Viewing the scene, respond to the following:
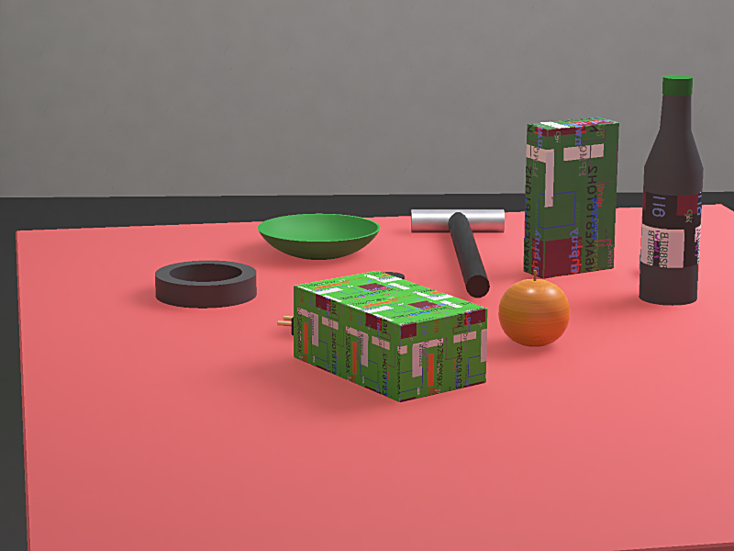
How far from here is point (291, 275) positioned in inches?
80.87

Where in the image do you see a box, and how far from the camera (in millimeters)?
(571, 196), 2036 millimeters

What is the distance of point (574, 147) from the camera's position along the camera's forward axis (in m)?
2.023

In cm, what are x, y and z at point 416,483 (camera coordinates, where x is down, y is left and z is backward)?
(15.8, -3.7, -144.2)

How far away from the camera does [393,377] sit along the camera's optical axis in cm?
163.3

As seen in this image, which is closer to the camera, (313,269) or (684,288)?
(684,288)

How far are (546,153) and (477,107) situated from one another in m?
3.412

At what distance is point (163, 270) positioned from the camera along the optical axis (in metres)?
1.974

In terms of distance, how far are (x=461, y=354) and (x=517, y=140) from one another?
3.812 meters

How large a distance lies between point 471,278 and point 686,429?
0.438 metres

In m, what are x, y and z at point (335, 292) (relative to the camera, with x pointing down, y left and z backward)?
(0.015, 0.029, -1.716)

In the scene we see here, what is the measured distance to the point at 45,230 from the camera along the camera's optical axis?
2252mm

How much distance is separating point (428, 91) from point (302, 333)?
3.691 metres

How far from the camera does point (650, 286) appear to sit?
1944mm

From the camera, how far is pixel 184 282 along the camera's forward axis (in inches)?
75.88

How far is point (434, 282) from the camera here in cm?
202.6

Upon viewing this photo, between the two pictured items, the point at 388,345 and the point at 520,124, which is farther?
the point at 520,124

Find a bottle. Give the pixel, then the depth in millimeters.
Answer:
(672, 203), 1913 millimeters
